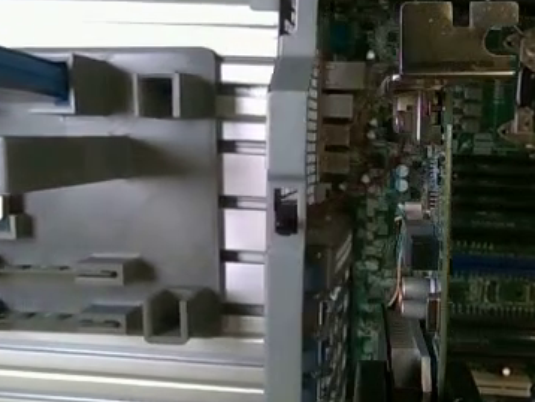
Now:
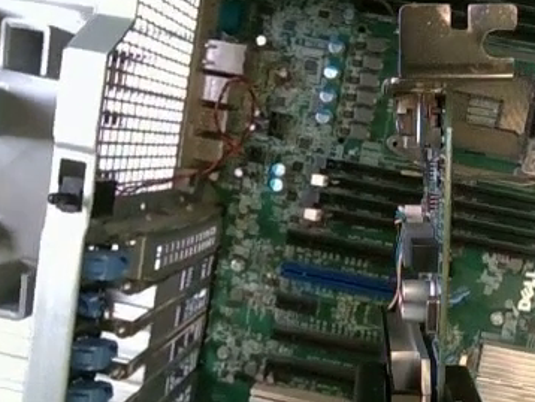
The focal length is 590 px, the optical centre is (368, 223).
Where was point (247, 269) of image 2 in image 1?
[381, 267]
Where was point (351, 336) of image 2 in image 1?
[486, 315]
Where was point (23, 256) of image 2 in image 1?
[167, 286]
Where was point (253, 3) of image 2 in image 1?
[355, 22]
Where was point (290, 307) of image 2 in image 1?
hidden
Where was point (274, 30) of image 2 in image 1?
[378, 43]
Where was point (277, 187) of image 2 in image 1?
[402, 187]
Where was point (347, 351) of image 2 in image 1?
[484, 329]
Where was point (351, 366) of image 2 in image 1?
[489, 341]
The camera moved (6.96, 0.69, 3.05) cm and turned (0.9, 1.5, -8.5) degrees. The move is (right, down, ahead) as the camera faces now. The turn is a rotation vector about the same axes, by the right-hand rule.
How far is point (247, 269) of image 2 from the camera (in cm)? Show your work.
Same point in image 1: (381, 267)
Lens distortion: small
Without the rotation = (381, 267) rotated by (-0.9, -1.5, 8.5) degrees = (358, 277)
Shift in x = 358 - 247 = 111 px
Pixels from centre = 358 - 368 = -10 px
Depth = (focal length * move right - pixels from centre * move ahead) / shift = (590 * 6.96 - (-10) * 3.05) / 111 = (4106.4 - (-30.5)) / 111 = 4136.9 / 111 = 37.3 cm
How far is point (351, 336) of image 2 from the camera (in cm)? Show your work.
Same point in image 1: (486, 315)
Lens distortion: small
Without the rotation = (486, 315) rotated by (-0.9, -1.5, 8.5) degrees = (455, 339)
Shift in x = 455 - 351 = 104 px
Pixels from centre = 455 - 368 = 87 px
Depth = (focal length * move right - pixels from centre * move ahead) / shift = (590 * 6.96 - 87 * 3.05) / 104 = (4106.4 - 265.35) / 104 = 3841.05 / 104 = 36.9 cm
